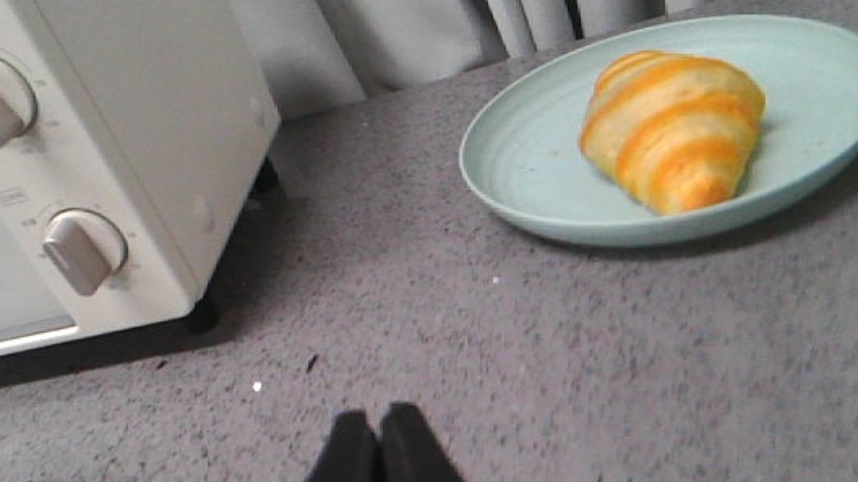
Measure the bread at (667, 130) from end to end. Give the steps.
Real size ≈ 7.6 cm
Endpoints: (587, 111), (752, 152)
Apparent size = √((752 - 587)² + (152 - 111)²) = 170 px
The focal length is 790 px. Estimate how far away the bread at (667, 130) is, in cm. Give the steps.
Depth = focal length × real size / apparent size = 790 × 7.6 / 170 = 35.3 cm
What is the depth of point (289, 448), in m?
0.327
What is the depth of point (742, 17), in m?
0.441
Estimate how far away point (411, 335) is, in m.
0.360
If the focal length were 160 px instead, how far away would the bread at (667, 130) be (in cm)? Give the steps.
Depth = focal length × real size / apparent size = 160 × 7.6 / 170 = 7.2 cm
